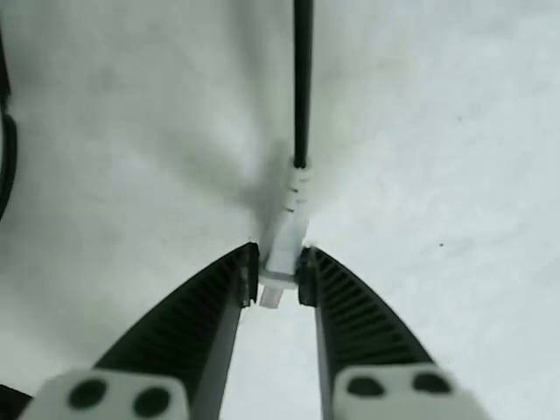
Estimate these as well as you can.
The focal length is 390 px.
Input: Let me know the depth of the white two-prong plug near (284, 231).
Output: about 125 mm
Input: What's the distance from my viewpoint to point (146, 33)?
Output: about 101 mm
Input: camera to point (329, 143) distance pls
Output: about 114 mm
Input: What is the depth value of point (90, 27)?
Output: about 101 mm
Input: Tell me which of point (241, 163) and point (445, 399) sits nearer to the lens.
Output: point (445, 399)
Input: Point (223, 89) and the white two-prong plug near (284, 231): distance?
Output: about 46 mm
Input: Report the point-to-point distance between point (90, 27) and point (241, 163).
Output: about 52 mm
